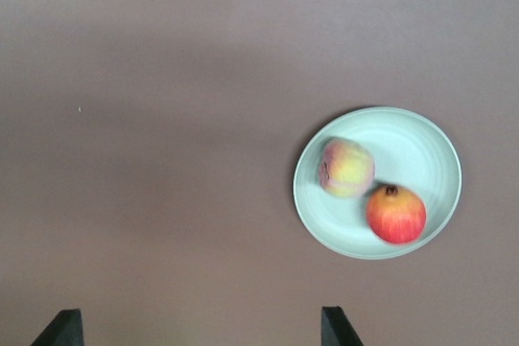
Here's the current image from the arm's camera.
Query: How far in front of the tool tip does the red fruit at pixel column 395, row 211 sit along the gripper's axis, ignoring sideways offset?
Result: 0.366 meters from the fingertips.
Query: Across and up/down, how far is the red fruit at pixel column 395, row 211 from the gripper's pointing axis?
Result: Move the gripper 0.234 meters to the right and 0.042 meters down.
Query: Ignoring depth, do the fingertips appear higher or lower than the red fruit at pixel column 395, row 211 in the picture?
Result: In the picture, the fingertips appear lower than the red fruit at pixel column 395, row 211.
